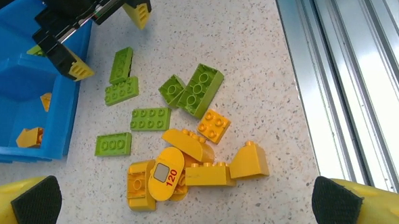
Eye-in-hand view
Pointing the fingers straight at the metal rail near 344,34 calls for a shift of 17.0cm to the right and 0.3cm up.
